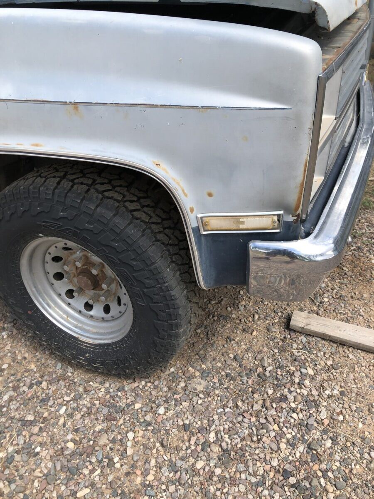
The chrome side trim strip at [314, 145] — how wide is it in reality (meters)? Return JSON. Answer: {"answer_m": 0.020}
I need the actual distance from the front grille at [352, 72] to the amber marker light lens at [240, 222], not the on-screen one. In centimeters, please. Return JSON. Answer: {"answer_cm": 76.6}
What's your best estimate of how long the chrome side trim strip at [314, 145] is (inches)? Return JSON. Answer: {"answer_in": 14.4}
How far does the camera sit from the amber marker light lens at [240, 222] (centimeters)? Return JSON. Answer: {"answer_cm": 153.7}
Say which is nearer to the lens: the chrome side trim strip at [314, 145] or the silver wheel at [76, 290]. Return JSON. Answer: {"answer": "chrome side trim strip"}
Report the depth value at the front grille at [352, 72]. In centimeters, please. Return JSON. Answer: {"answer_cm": 190.9}
